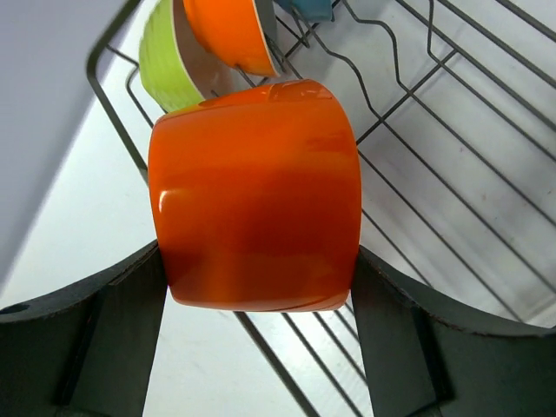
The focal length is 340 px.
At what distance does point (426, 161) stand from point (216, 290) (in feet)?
0.710

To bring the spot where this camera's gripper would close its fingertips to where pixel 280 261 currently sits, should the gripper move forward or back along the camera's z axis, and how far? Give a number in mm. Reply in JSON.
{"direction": "back", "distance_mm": 20}

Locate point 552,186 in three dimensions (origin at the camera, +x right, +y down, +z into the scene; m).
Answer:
(0.200, -0.018, 0.244)

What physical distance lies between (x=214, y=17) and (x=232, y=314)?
26.3cm

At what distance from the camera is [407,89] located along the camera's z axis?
284 millimetres

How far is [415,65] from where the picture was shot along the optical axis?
28.7 centimetres

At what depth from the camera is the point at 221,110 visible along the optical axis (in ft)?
0.435

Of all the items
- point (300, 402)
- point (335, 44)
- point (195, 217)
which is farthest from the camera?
point (335, 44)

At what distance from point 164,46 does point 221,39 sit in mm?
41

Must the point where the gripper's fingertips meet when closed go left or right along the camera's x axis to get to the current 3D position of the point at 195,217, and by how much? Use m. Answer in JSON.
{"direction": "left", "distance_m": 0.024}

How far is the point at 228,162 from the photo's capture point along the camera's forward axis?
121mm

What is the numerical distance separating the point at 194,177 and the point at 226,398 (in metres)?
0.299

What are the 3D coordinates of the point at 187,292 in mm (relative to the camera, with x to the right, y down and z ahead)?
(-37, 33, 138)

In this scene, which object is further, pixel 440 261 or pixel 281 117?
pixel 440 261

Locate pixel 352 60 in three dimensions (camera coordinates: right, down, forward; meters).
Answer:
(0.069, -0.137, 0.309)

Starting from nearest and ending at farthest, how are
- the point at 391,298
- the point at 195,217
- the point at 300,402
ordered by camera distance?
the point at 391,298 → the point at 195,217 → the point at 300,402

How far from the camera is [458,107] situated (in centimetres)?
27.1

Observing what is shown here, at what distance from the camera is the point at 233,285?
0.136m

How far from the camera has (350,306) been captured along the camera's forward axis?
293mm

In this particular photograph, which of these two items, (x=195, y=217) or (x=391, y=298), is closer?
(x=391, y=298)

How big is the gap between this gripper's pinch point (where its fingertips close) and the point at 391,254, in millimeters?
170

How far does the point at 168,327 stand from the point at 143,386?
28.3 centimetres

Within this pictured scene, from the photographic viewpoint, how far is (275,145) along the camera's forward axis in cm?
12.1

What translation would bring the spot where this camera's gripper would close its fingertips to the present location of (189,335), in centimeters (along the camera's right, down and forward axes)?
(-8.7, 11.6, 21.3)

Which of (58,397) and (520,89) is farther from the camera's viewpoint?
(520,89)

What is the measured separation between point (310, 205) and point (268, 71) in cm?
17.8

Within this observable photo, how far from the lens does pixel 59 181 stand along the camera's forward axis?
1.527 feet
